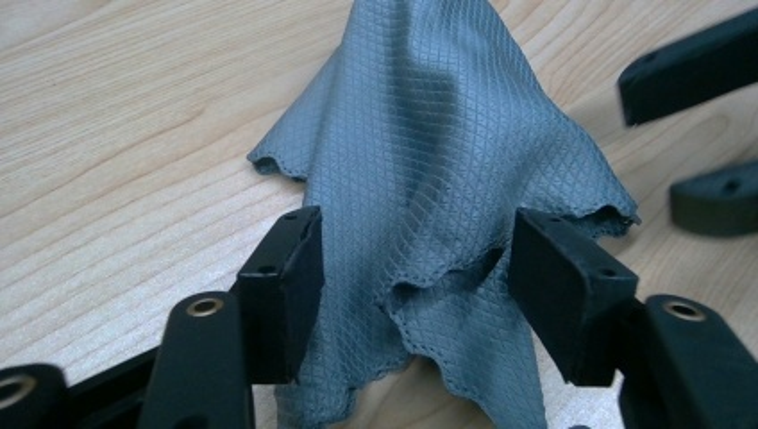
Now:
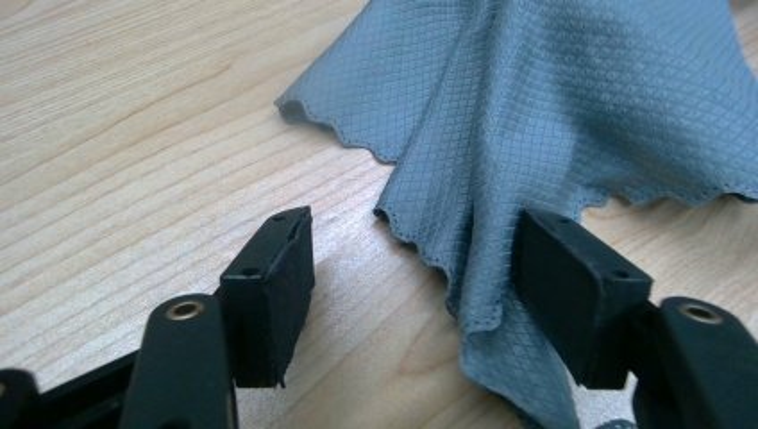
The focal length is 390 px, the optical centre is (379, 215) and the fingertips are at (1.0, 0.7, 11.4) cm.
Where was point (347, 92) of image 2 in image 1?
[318, 145]
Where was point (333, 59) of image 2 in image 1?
[303, 111]
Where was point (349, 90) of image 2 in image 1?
[319, 144]
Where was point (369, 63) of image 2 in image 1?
[337, 118]
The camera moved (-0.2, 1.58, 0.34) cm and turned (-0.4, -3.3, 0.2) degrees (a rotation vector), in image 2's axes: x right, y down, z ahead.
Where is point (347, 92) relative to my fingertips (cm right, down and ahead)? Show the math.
In image 1: (318, 145)
Lens distortion: small
With the camera's turn undone = (318, 145) rotated by (0.4, 3.3, -0.2) degrees = (341, 143)
Shift in y = 143 - 92 = 51 px
Pixels from centre = 143 - 215 = -72 px
Depth = (focal length * move down - pixels from centre * move ahead) / shift = (390 * 1.58 - (-72) * 0.34) / 51 = (616.2 - (-24.48)) / 51 = 640.68 / 51 = 12.6 cm
Right of the camera = (x - centre x) * depth / focal length = (347 - 379) * 12.6 / 390 = -1.0 cm
Down from the camera = (y - centre y) * depth / focal length = (92 - 215) * 12.6 / 390 = -4.0 cm
From the fingertips = (right, down, depth) - fingertips = (-1.0, -4.0, 12.6) - (1.0, 0.7, 11.4) = (-2.0, -4.7, 1.2) cm
Between the fingers? no
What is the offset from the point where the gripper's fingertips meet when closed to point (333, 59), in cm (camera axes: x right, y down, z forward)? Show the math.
In image 1: (303, 111)
Lens distortion: small
With the camera's turn undone = (303, 111) rotated by (0.4, 3.3, -0.2) degrees = (326, 109)
Shift in y = 109 - 59 = 50 px
Pixels from centre = 109 - 215 = -106 px
Depth = (focal length * move down - pixels from centre * move ahead) / shift = (390 * 1.58 - (-106) * 0.34) / 50 = (616.2 - (-36.04)) / 50 = 652.24 / 50 = 13.0 cm
Right of the camera = (x - centre x) * depth / focal length = (333 - 379) * 13.0 / 390 = -1.5 cm
Down from the camera = (y - centre y) * depth / focal length = (59 - 215) * 13.0 / 390 = -5.2 cm
From the fingertips = (right, down, depth) - fingertips = (-1.5, -5.2, 13.0) - (1.0, 0.7, 11.4) = (-2.5, -5.9, 1.6) cm
Between the fingers? no
